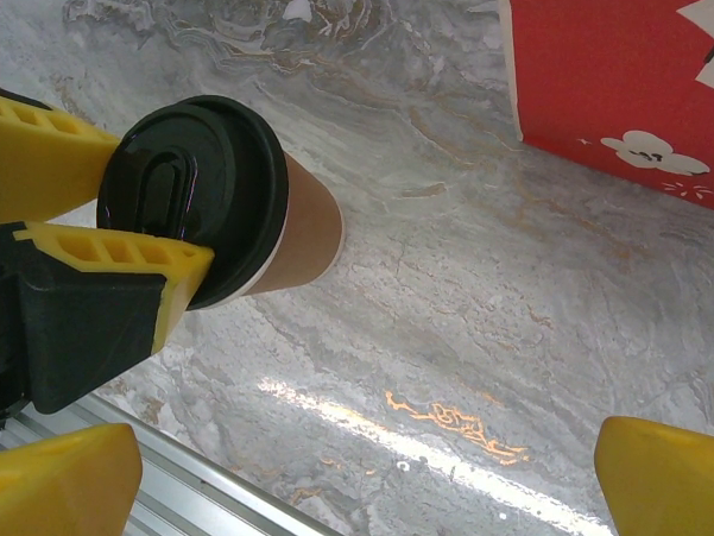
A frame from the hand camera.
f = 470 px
**Question:** How far apart, point to point, are the takeout coffee at (x=238, y=214) and the spot at pixel (x=684, y=483) (mm)? Digits only.
**Answer:** 148

**Question:** How far apart, point to point, are the spot at pixel (x=671, y=441) and the spot at pixel (x=507, y=35) (mm)? Digits only.
**Answer:** 119

**Question:** How far apart, point to point, are the spot at pixel (x=485, y=55) and the spot at pixel (x=602, y=369) (mm)? Digits only.
**Answer:** 172

**Question:** How far apart, point to point, are the spot at pixel (x=241, y=462) and the spot at pixel (x=518, y=311) (mm)? Digits only.
**Answer:** 189

**Question:** Please tell me the depth of the spot at pixel (x=518, y=311) as seen from the camera. (Unit: mm) Digits only.
**Answer:** 231

**Question:** Tell me the distance from the viewpoint to the takeout coffee at (x=238, y=214). (Unit: mm) Digits only.
**Answer:** 171

**Question:** Distance of the spot at pixel (x=485, y=55) from the lens (mm)? Digits only.
**Answer:** 247

